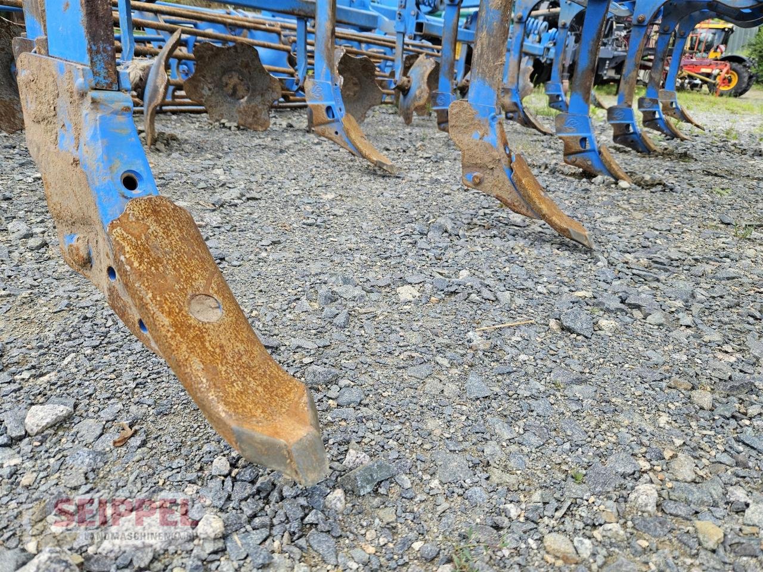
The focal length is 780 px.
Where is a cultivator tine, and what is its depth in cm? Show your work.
Pixel: (214, 340)
Endpoints: (124, 210), (310, 482)
Size in pixels = √((310 - 124)² + (482 - 210)²) = 330 px
True size ≈ 28.3 cm
Distance = focal length · true size / size in pixels = 780 · 28.3 / 330 = 66.9 cm
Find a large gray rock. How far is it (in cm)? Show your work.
Pixel: (366, 476)
Endpoints: (341, 487), (393, 467)
Size in pixels = √((393 - 341)² + (487 - 467)²) = 56 px
True size ≈ 4.9 cm
Distance = focal length · true size / size in pixels = 780 · 4.9 / 56 = 68.3 cm
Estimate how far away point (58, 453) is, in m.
0.684
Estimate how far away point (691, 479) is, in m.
0.699
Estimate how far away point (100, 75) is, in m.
0.693
